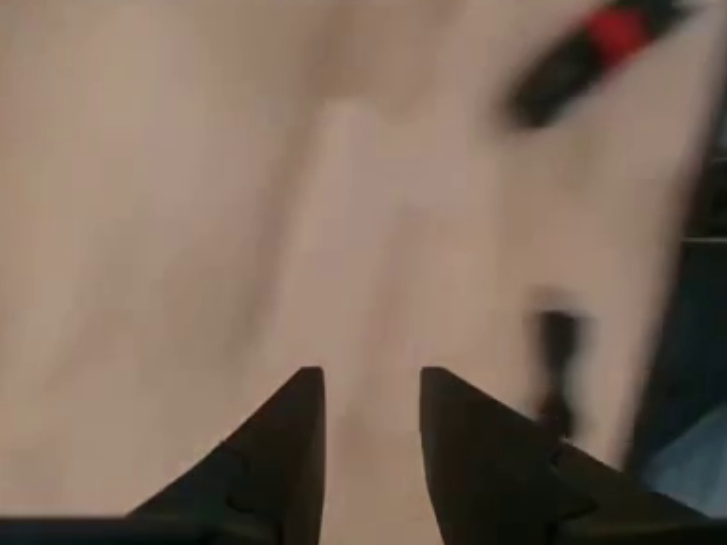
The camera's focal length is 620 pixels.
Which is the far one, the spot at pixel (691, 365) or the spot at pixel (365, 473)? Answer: The spot at pixel (691, 365).
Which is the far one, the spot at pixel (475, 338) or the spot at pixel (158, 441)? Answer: The spot at pixel (475, 338).
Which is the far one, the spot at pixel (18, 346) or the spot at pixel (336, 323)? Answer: The spot at pixel (336, 323).
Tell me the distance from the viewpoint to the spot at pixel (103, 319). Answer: 24.3cm.
